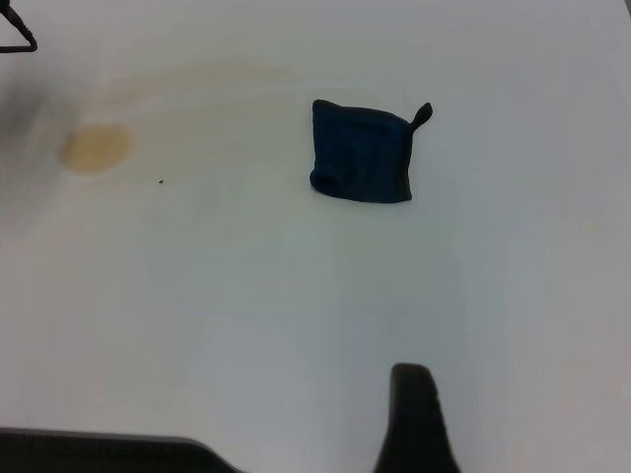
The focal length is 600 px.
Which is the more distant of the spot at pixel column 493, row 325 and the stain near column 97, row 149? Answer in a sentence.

Depth comparison of the spot at pixel column 493, row 325 and the stain near column 97, row 149: the farther is the stain near column 97, row 149.

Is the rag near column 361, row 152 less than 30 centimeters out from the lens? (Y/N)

N

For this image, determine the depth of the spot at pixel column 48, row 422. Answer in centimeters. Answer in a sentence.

The depth of the spot at pixel column 48, row 422 is 46.7 centimeters.

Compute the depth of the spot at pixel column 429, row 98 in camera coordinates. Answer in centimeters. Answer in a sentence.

The spot at pixel column 429, row 98 lies at roughly 65.2 centimeters from the camera.

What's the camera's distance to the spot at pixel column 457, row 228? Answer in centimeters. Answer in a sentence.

The estimated depth of the spot at pixel column 457, row 228 from the camera is 56.0 centimeters.

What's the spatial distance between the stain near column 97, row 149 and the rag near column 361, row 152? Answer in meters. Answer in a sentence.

A straight line from the stain near column 97, row 149 to the rag near column 361, row 152 would be 0.269 meters long.

